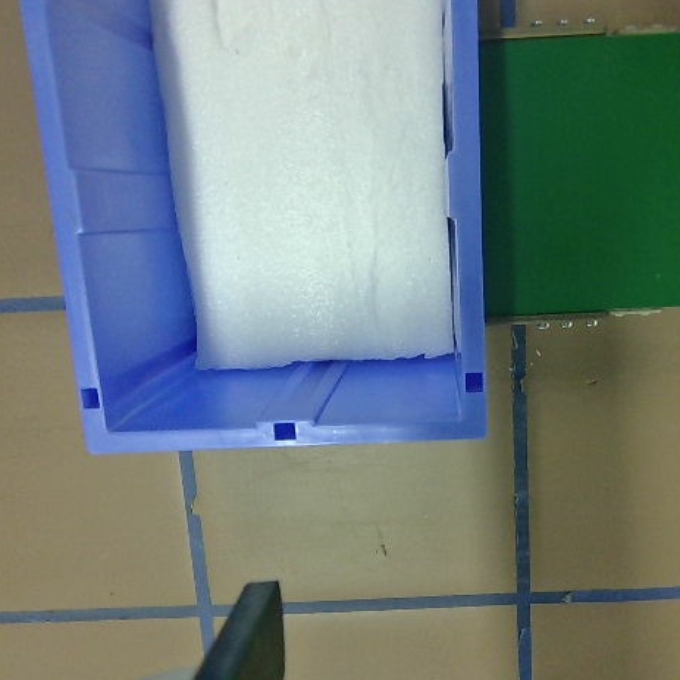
Current distance from fingertips to the white foam?

13.2 in

